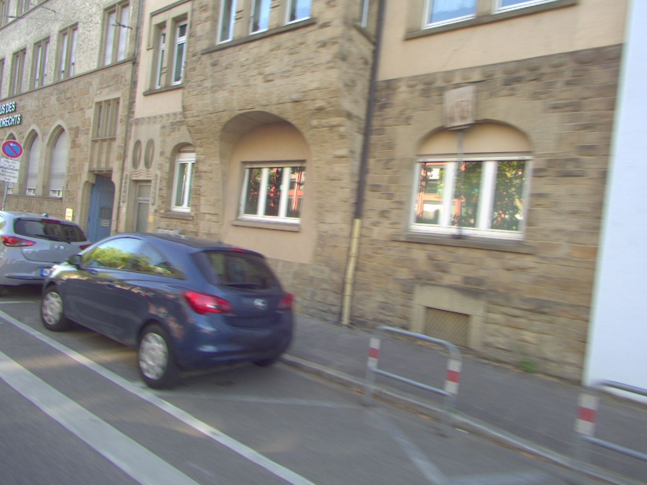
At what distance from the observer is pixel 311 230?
8.29 m

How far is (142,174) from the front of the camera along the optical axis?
41.1ft

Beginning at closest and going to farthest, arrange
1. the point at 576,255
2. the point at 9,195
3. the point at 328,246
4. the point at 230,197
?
the point at 576,255 < the point at 328,246 < the point at 230,197 < the point at 9,195

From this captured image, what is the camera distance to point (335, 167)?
7722 millimetres

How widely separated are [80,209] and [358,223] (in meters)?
12.0

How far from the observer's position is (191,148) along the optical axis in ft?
37.8

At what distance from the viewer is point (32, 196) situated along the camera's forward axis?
17.3 metres

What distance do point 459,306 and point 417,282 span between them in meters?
0.82

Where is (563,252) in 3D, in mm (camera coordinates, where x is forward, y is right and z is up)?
(5830, 3510, -140)

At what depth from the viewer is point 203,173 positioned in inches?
397

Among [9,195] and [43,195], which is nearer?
[43,195]

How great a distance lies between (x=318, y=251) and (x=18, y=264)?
5229 millimetres

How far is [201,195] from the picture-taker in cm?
1026

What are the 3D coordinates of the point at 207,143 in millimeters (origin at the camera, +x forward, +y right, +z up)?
(9641, -2783, 2278)

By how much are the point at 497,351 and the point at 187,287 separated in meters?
4.81

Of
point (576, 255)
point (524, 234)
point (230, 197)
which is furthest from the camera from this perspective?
point (230, 197)

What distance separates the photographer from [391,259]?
739 centimetres

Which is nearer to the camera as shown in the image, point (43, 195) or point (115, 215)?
point (115, 215)

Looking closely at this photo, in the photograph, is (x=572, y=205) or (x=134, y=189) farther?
(x=134, y=189)

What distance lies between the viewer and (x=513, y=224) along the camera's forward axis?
6.80 meters

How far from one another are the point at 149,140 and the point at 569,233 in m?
11.5

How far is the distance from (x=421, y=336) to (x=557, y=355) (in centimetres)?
206

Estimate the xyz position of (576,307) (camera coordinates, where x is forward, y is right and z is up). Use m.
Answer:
(5.67, 3.62, -0.89)
